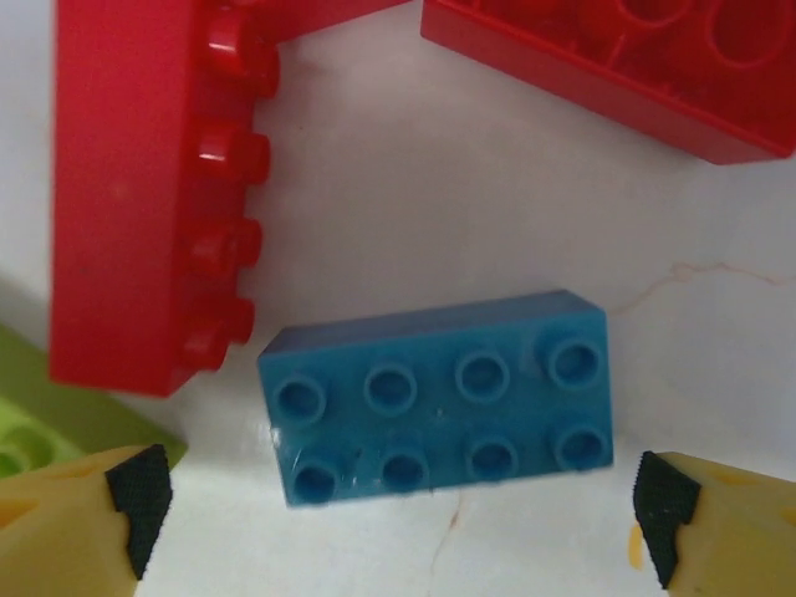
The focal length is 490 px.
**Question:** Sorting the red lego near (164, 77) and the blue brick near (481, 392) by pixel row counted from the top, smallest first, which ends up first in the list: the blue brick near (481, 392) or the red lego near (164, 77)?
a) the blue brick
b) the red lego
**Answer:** b

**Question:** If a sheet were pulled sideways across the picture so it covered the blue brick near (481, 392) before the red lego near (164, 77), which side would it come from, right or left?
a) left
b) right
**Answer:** b

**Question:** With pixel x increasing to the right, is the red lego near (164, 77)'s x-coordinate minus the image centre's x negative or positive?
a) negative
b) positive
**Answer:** a

